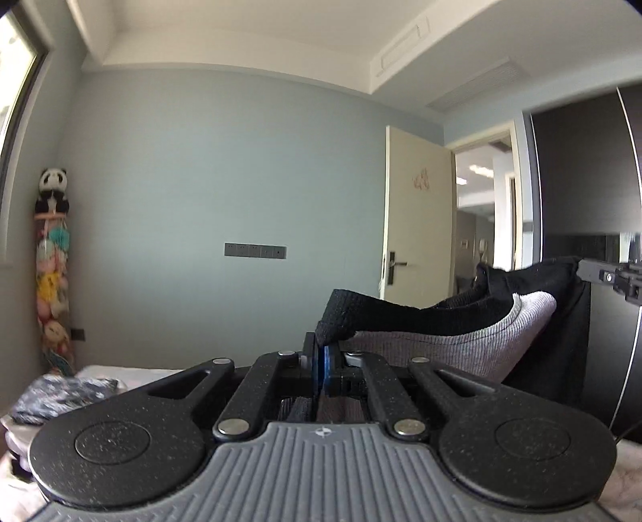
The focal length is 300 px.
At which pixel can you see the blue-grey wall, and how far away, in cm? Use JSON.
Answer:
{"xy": [209, 169], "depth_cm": 187.8}

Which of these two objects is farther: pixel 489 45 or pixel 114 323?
pixel 114 323

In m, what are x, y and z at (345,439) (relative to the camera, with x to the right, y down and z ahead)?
(0.005, 0.037, 0.056)

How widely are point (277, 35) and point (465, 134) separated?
1.840 m

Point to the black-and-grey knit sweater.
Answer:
[462,333]

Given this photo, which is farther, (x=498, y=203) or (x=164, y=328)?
(x=498, y=203)

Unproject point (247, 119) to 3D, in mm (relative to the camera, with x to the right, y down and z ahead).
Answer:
(-552, -1072, 1943)

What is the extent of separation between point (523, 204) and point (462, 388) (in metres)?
2.264

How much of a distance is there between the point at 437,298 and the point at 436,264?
0.300 m

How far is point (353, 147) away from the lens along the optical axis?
2.214 m

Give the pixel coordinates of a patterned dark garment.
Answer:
(60, 396)

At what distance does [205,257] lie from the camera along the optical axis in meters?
1.905

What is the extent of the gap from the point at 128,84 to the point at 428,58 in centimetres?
220.4

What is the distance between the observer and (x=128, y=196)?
1681 millimetres

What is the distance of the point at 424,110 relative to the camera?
2.396 m

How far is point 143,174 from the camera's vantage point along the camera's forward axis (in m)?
1.713

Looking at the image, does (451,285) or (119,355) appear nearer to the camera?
(119,355)

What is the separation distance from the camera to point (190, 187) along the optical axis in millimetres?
1844

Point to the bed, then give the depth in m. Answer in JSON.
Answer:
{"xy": [133, 376], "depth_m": 0.981}

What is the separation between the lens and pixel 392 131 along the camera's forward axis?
223.2cm

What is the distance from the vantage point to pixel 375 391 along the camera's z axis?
75 millimetres
